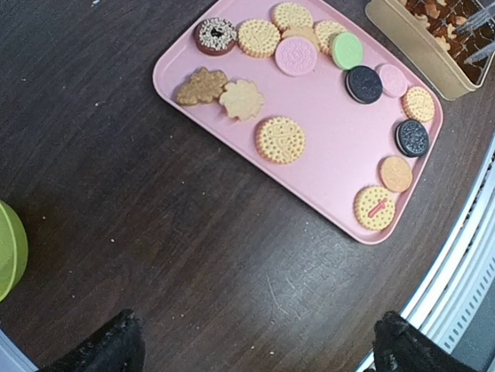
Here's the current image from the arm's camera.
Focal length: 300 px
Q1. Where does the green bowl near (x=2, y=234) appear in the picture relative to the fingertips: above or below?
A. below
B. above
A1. B.

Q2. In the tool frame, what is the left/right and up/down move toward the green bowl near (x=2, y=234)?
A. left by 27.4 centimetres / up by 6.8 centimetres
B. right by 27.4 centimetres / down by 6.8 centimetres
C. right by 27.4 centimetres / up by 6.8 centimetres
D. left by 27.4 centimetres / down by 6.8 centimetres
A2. D.

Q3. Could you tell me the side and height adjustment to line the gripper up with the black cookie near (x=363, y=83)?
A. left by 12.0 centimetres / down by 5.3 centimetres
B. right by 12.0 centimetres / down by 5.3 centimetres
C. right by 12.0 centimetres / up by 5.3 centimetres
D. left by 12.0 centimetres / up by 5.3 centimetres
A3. C.

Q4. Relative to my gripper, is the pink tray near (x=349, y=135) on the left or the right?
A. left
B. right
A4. B.

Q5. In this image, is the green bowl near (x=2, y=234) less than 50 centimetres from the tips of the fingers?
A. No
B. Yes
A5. B.

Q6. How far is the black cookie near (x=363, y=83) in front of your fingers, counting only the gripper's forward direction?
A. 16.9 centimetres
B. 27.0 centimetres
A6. B.

